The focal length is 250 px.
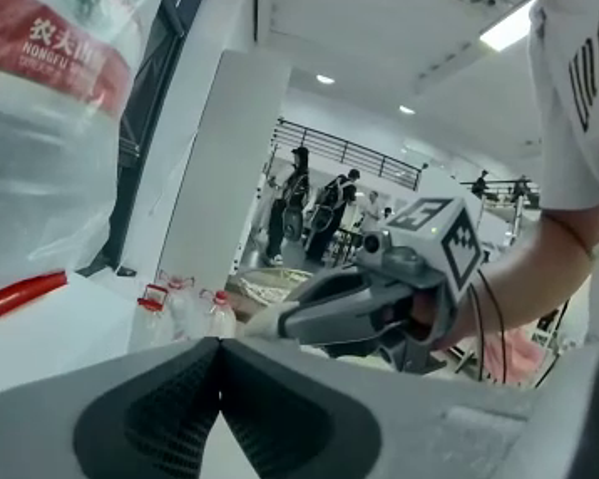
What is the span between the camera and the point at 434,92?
2737 millimetres

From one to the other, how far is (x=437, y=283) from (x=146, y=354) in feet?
0.665

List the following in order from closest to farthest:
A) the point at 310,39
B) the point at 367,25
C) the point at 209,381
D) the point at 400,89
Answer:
the point at 209,381
the point at 367,25
the point at 310,39
the point at 400,89

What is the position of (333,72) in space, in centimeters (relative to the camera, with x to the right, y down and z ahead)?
(52.7, -201.4, 284.0)

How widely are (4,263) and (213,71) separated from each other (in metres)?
1.522

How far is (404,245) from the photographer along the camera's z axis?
0.235m

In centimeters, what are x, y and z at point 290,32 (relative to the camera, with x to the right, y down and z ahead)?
(4.2, -221.8, 229.0)

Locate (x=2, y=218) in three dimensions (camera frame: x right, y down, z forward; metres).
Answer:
(-0.204, -0.010, 0.098)

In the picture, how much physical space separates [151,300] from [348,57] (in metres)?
3.098

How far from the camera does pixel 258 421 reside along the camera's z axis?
80 mm

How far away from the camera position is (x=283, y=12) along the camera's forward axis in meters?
1.984

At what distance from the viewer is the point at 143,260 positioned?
1309 mm

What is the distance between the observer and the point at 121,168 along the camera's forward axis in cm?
115.7

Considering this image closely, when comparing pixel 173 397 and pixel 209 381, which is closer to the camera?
pixel 173 397

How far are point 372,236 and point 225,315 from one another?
1219mm

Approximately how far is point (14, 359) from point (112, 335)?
0.472 ft

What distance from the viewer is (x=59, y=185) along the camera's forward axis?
136mm

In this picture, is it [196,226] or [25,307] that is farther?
[196,226]

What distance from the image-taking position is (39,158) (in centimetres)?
11.0

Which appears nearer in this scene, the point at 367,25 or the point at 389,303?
the point at 389,303

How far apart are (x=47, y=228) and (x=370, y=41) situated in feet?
9.897

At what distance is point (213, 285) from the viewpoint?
4.657 ft

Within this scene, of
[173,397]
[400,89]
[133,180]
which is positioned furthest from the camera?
[400,89]
